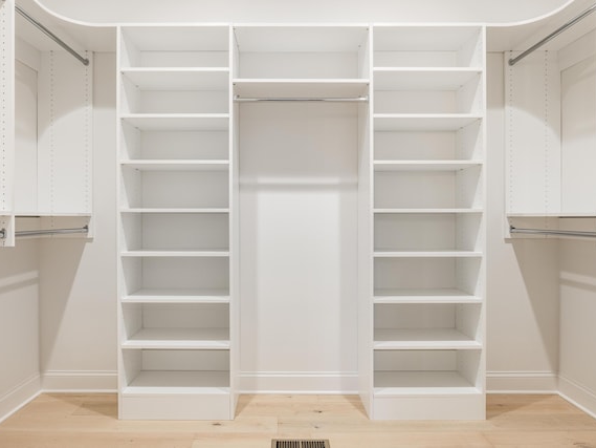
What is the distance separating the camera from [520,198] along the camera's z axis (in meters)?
3.26

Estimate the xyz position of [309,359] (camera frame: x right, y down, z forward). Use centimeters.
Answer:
(8, 90, 327)

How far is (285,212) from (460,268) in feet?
3.95

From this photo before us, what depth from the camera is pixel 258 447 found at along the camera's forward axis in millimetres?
2532

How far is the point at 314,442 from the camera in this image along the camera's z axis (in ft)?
8.46

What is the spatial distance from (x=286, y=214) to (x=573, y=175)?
6.15ft

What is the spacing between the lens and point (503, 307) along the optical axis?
3.28 meters

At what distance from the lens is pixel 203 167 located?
308 cm

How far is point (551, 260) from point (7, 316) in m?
3.45

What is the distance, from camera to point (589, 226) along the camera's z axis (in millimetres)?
2939

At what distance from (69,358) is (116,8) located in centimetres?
235

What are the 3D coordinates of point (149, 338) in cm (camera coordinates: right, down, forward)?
(-90, 69, 299)

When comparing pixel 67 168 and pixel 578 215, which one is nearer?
pixel 578 215

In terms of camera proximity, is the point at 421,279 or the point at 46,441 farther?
the point at 421,279

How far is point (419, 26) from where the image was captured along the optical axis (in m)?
2.80

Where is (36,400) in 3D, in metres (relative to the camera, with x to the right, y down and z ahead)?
(-1.68, 1.13, 3.18)

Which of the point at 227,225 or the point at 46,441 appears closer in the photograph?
the point at 46,441

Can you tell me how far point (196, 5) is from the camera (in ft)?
10.8

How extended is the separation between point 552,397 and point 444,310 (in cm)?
90

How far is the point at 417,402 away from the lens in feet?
9.31

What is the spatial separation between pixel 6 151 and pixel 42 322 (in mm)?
1417
